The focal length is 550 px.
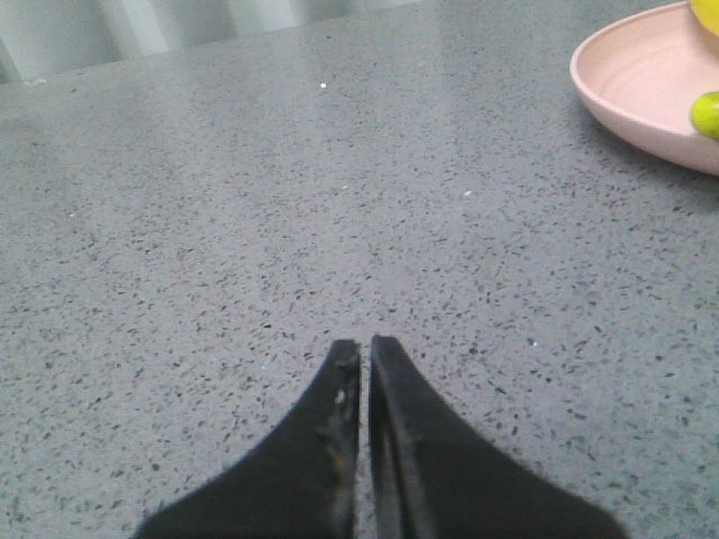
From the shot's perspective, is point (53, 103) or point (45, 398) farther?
point (53, 103)

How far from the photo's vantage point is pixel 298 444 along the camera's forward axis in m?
0.072

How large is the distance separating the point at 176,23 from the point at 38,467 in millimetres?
552

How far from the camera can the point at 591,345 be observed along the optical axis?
0.171 m

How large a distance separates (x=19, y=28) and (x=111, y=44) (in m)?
0.092

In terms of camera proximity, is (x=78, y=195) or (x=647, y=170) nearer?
(x=647, y=170)

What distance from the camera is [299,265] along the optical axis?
0.234 m

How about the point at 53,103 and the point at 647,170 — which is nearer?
the point at 647,170

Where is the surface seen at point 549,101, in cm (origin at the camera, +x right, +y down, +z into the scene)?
(11.0, -8.4, 32.2)

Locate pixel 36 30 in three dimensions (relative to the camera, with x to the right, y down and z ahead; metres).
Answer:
(-0.354, -0.236, 0.611)

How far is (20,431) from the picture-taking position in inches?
7.28

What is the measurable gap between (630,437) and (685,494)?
18 mm

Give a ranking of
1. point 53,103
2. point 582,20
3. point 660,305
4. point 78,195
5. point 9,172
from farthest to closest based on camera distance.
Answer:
1. point 53,103
2. point 582,20
3. point 9,172
4. point 78,195
5. point 660,305

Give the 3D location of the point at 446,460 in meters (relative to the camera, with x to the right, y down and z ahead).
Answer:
(0.010, 0.026, 0.068)

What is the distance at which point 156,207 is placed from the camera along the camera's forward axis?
0.305 m

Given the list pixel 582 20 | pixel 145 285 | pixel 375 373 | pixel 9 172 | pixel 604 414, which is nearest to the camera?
pixel 375 373

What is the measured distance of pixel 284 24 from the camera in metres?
0.613

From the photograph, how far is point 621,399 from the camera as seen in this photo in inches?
6.04

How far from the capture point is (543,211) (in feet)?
0.764

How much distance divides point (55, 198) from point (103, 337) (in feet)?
0.536

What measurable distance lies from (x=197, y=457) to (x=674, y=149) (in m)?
0.201

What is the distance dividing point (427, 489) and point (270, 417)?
119 millimetres

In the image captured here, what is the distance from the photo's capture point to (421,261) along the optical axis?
22.1cm
